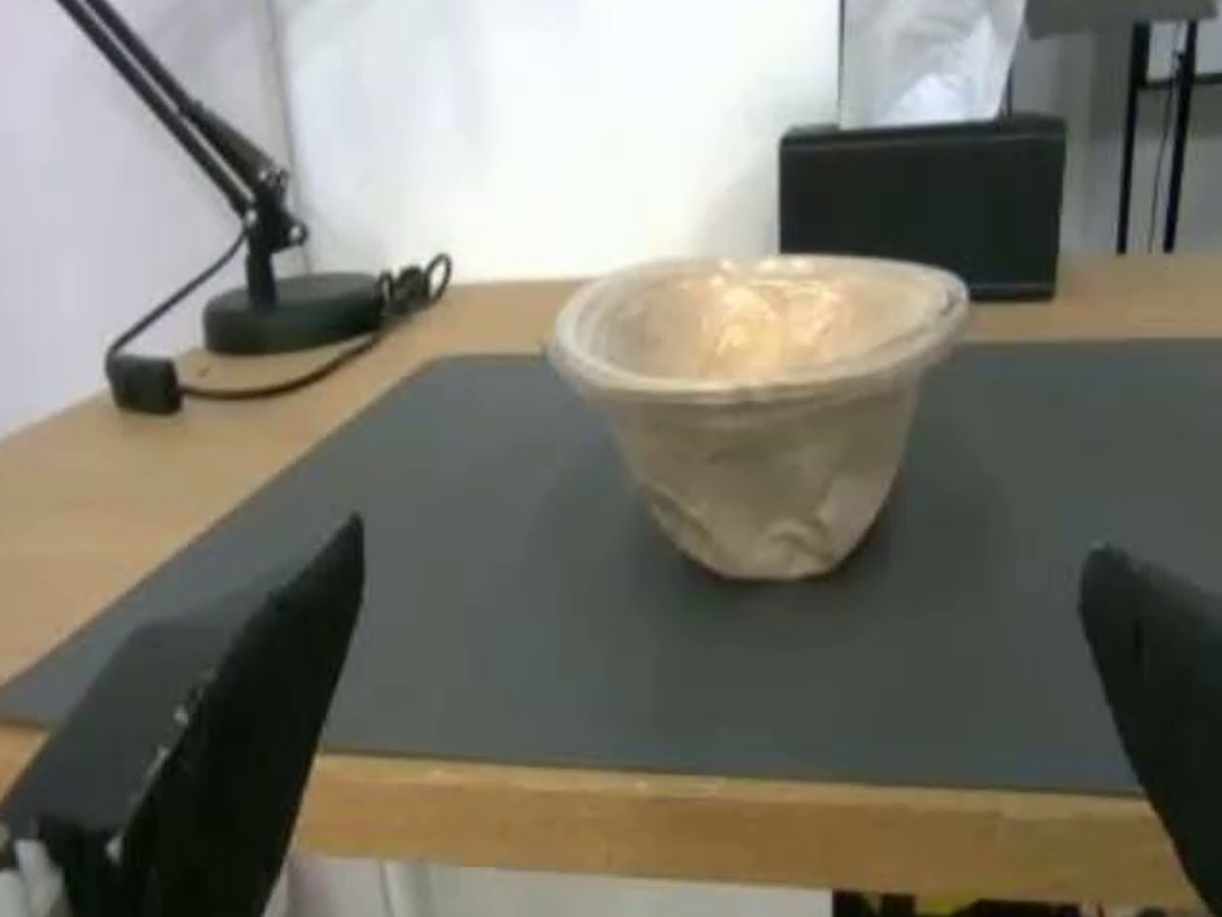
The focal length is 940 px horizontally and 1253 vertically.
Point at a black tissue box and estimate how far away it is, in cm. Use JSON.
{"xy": [965, 198], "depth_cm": 65.7}
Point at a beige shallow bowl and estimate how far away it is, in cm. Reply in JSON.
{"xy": [754, 386], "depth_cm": 26.2}
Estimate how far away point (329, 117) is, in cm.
89.3
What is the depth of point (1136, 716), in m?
0.115
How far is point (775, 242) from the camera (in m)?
0.846
